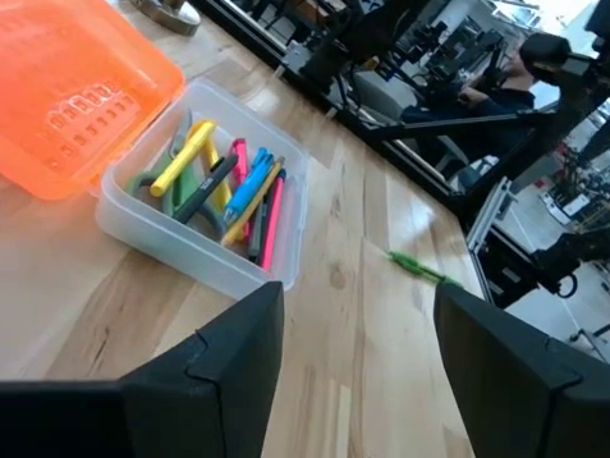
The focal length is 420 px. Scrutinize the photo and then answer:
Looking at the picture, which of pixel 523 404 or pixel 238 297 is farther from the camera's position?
pixel 238 297

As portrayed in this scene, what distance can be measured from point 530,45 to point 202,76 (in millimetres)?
361

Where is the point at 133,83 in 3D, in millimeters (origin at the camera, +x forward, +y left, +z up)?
(381, 154, 131)

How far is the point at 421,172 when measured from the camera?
0.758 meters

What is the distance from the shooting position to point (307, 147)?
54.6 centimetres

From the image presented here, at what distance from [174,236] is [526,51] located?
1.270ft

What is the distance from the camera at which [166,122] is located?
0.327 m

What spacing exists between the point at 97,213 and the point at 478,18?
3764mm

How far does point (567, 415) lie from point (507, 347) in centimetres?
1.5

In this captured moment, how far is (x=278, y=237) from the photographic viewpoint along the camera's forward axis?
13.48 inches

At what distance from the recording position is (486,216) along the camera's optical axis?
0.711 meters

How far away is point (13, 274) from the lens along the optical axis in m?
0.207

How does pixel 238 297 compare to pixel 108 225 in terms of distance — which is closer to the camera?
pixel 108 225

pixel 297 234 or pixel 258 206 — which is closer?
pixel 297 234

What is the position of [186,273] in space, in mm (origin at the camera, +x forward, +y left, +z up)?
(266, 75, -28)

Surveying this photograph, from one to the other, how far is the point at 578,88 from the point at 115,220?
408mm

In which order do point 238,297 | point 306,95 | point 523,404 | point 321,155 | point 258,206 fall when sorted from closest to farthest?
1. point 523,404
2. point 238,297
3. point 258,206
4. point 321,155
5. point 306,95

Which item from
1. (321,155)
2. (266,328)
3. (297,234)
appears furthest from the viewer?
(321,155)

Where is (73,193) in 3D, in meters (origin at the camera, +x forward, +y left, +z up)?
(0.249, 0.135, 0.021)

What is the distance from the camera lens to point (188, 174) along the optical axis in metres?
0.321

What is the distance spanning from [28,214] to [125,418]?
0.240 metres

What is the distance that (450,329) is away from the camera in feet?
0.302

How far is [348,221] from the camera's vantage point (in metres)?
0.473
